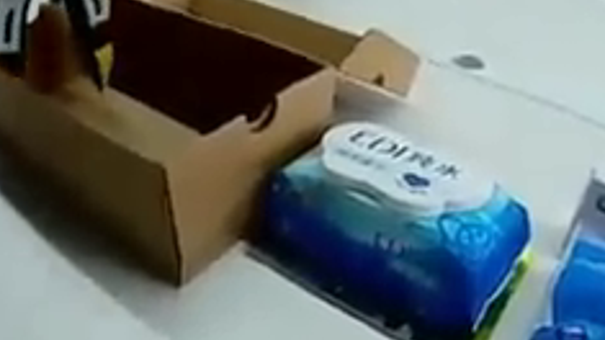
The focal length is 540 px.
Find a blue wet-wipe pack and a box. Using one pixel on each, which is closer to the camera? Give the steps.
Blue wet-wipe pack: at (395, 227), depth ≈ 29.0 cm
Box: at (171, 130), depth ≈ 44.5 cm
Compare the depths: 29.0 < 44.5
Closer to the camera: blue wet-wipe pack
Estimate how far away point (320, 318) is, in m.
0.302
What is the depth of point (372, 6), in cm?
75.5
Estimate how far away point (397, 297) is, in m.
0.299
